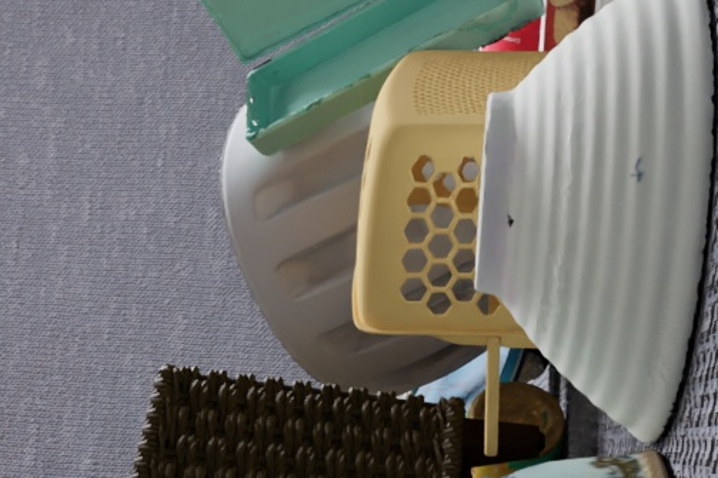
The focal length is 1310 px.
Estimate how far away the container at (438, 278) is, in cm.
66.5
